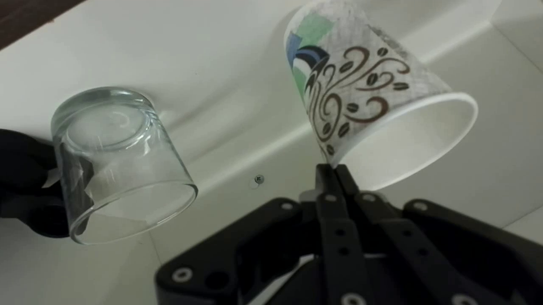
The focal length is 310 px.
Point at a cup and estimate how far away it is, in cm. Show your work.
Position in the image: (408, 130)
Edge pixels: (284, 35), (436, 159)
Apparent size = sqrt((436 - 284)^2 + (159 - 35)^2) = 196 px
Physical size ≈ 13.2 cm
Depth = focal length * physical size / apparent size = 310 * 13.2 / 196 = 20.9 cm
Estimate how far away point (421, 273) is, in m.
0.078
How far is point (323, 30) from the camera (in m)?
0.198
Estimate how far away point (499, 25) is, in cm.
43.0
